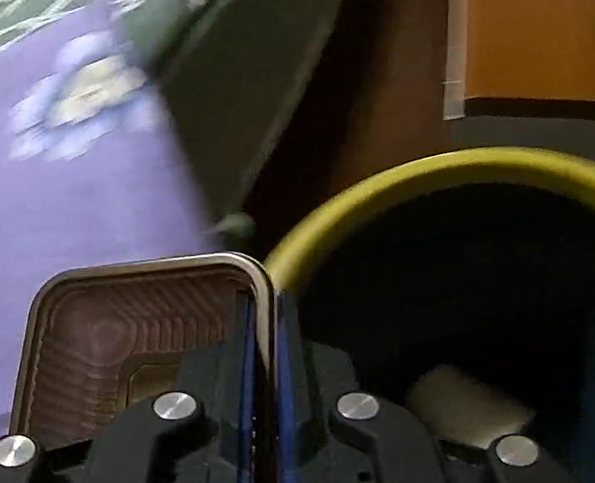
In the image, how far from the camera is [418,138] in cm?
137.2

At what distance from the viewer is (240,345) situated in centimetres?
10.0

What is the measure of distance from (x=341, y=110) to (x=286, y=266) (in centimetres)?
133.9

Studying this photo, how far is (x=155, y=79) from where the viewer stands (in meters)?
0.74

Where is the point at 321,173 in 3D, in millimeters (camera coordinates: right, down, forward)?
(64, -183, 1369)

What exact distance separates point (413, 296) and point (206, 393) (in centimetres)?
24.1

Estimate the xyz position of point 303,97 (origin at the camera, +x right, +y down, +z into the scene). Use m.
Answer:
(0.023, -0.461, 1.592)

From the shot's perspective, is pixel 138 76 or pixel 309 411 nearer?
pixel 309 411

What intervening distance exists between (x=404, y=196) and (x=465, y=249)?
0.06 metres

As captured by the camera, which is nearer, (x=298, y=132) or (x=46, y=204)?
(x=46, y=204)

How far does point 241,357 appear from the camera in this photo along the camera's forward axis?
97 millimetres

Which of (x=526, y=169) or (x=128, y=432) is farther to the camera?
(x=526, y=169)

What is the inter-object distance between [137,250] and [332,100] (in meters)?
1.43

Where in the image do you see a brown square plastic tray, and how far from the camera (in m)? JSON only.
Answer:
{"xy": [118, 353], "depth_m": 0.133}

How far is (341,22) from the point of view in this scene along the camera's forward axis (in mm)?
1864

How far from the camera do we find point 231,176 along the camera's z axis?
3.130 feet

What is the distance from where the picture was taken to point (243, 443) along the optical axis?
0.08 m

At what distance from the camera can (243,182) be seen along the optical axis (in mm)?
997
